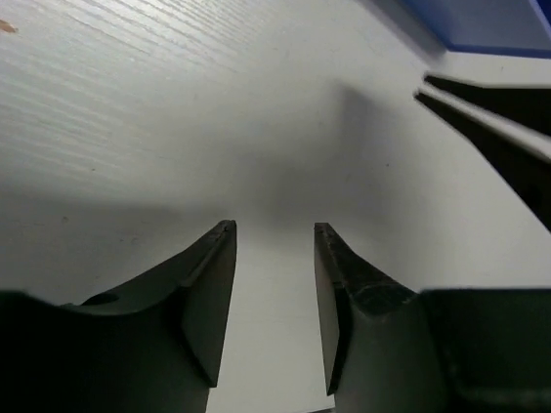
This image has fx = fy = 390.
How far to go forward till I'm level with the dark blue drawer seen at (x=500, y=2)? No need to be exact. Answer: 0.12 meters
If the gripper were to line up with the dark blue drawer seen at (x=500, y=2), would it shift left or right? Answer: right
